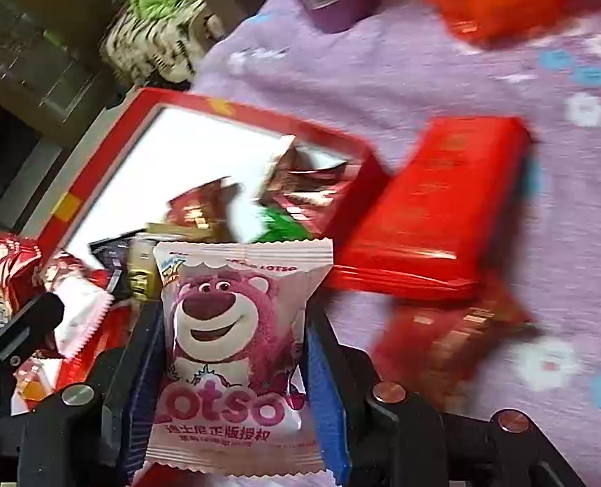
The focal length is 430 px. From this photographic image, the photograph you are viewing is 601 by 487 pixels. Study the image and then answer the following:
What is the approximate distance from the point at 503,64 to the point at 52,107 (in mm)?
3103

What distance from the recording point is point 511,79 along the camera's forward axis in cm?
19.8

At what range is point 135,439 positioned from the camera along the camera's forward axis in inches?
2.87

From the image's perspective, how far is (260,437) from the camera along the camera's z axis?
3.86 inches

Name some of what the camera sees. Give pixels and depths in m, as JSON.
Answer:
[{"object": "pink Lotso bear packet", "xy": [240, 344], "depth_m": 0.103}]

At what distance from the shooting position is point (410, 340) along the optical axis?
162 millimetres

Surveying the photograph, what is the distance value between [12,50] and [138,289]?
9.802 feet

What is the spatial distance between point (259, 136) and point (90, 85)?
3025 millimetres

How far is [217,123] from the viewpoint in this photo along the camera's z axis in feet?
1.041

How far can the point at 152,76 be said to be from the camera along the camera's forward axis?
207.9 cm

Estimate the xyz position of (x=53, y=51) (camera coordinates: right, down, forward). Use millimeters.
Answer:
(-1688, -1334, 2412)

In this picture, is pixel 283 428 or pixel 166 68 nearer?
pixel 283 428

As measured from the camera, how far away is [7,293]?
0.167 meters

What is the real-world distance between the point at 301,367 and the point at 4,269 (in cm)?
15.3

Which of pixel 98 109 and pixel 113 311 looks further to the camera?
pixel 98 109

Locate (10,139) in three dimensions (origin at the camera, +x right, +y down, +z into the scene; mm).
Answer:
(-2221, -778, 2708)

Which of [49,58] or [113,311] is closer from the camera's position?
[113,311]

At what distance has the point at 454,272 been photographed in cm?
14.5
